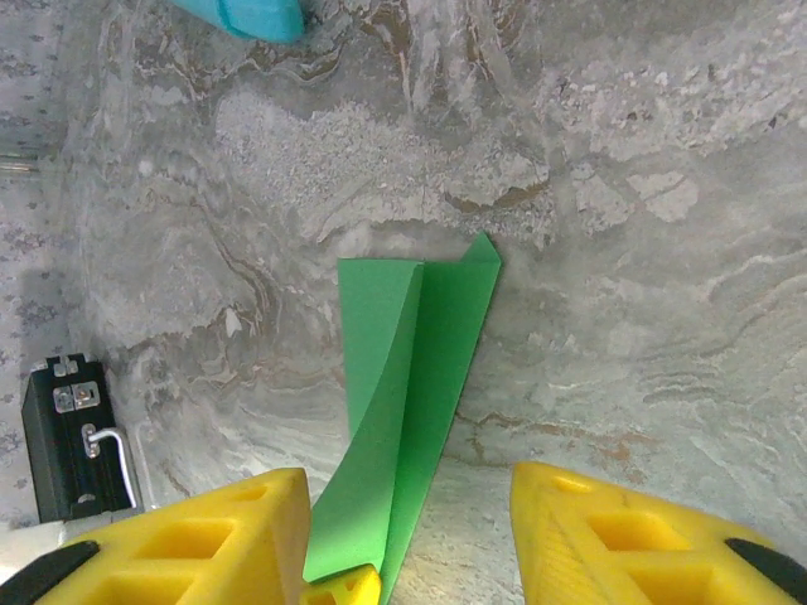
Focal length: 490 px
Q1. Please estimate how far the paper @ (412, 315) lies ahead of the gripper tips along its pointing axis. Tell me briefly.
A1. Roughly 9.1 centimeters.

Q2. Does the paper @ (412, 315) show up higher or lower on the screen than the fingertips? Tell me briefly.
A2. In the image, the paper @ (412, 315) appears higher than the fingertips.

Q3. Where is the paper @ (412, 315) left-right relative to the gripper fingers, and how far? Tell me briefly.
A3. Close to 0.2 centimeters to the right.

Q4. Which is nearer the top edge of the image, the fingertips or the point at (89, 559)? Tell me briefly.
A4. The fingertips are closer to the top edge than the point at (89, 559).

